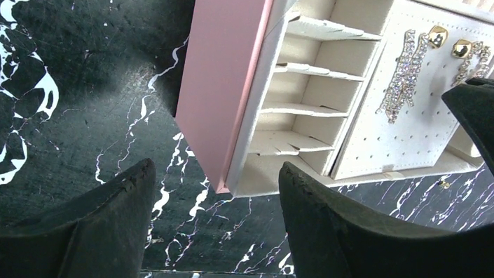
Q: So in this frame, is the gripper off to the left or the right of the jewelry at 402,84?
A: left
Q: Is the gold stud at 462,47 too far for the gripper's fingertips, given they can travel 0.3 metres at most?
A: no
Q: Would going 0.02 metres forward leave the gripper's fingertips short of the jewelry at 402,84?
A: yes
